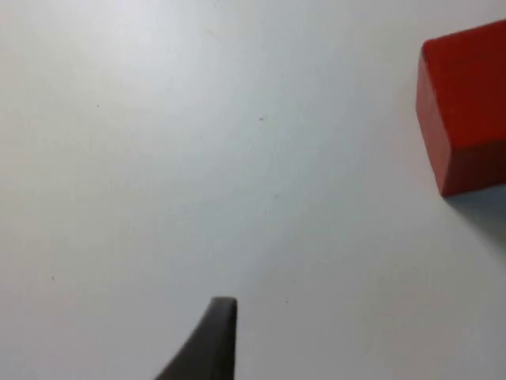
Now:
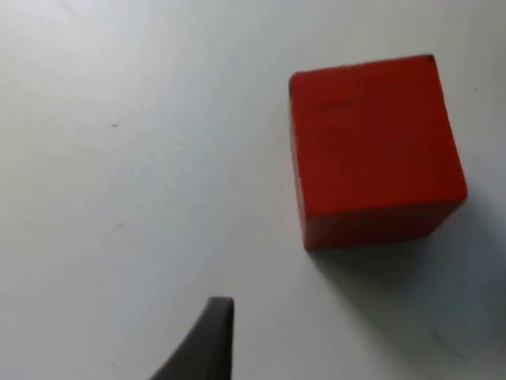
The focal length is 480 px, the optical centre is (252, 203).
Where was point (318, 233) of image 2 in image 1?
[458, 171]
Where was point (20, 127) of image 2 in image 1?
[185, 128]
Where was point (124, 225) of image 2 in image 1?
[279, 193]
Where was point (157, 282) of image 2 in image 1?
[314, 235]
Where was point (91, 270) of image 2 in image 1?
[258, 231]
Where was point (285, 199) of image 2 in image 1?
[416, 158]
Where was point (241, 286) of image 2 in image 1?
[387, 233]
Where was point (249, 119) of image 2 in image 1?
[374, 96]
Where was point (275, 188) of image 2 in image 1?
[406, 149]
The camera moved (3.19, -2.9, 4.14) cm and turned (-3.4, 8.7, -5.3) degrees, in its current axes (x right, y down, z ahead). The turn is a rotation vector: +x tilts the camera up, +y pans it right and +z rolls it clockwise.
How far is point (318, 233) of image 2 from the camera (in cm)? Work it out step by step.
Same point in image 1: (458, 171)
Lens distortion: small
Without the rotation = (458, 171) rotated by (3.4, -8.7, 5.3) degrees = (380, 160)
Shift in y = 160 - 233 = -73 px
Pixels from centre = 160 - 203 = -43 px
Depth = (focal length * move down - pixels from centre * move ahead) / shift = (480 * (-2.9) - (-43) * 4.14) / (-73) = (-1392 - (-178.02)) / (-73) = -1213.98 / (-73) = 16.6 cm
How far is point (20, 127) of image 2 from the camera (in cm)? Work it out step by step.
Same point in image 1: (185, 128)
Lens distortion: small
Without the rotation = (185, 128) rotated by (3.4, -8.7, 5.3) degrees = (116, 86)
Shift in x = 116 - 20 = 96 px
Pixels from centre = 116 - 252 = -136 px
Depth = (focal length * move right - pixels from centre * move ahead) / shift = (480 * 3.19 - (-136) * 4.14) / 96 = (1531.2 - (-563.04)) / 96 = 2094.24 / 96 = 21.8 cm
